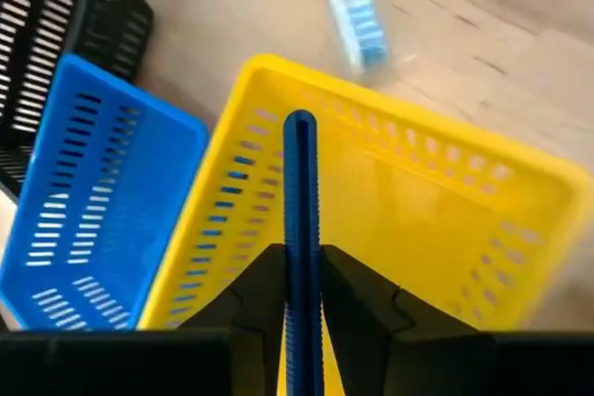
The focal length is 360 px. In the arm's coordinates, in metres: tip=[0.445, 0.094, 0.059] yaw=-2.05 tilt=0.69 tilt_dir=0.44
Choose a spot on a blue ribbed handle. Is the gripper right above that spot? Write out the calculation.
Blue ribbed handle: pixel (304, 322)
Where the gripper would land: (368, 249)
Gap right in the image ~ 0.008 m, ignoring height (the point only appears left of the landing spot because of the viewpoint)
Gap up in the image ~ -0.013 m
Image right, in the arm's axes = (cos(yaw), sin(yaw)) = (cos(-2.05), sin(-2.05)) = (-0.461, -0.887)
Image up, in the arm's axes = (-sin(yaw), cos(yaw)) = (0.887, -0.461)
Move = gap right * image right + gap up * image up = 0.008 * (-0.461, -0.887) + (-0.013) * (0.887, -0.461) = (-0.015, -0.001) m
New position = tip + move = (0.445, 0.094) + (-0.015, -0.001) = (0.430, 0.093) m
Length of the move = sqrt((-0.015)**2 + (-0.001)**2) = 0.015 m
Lined up (within 0.02 m)? 0.015 < 0.02, so yes
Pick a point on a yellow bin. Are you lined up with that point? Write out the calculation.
Yellow bin: pixel (455, 208)
Where the gripper would land: (368, 249)
Gap right in the image ~ 0.035 m
Gap up in the image ~ 0.018 m
Image right, in the arm's axes = (cos(yaw), sin(yaw)) = (cos(-2.05), sin(-2.05)) = (-0.461, -0.887)
Image up, in the arm's axes = (-sin(yaw), cos(yaw)) = (0.887, -0.461)
Move = gap right * image right + gap up * image up = 0.035 * (-0.461, -0.887) + 0.018 * (0.887, -0.461) = (0.000, -0.039) m
New position = tip + move = (0.445, 0.094) + (0.000, -0.039) = (0.445, 0.055) m
Length of the move = sqrt(0.000**2 + (-0.039)**2) = 0.039 m
Lined up (within 0.02 m)? 0.039 >= 0.02, so no
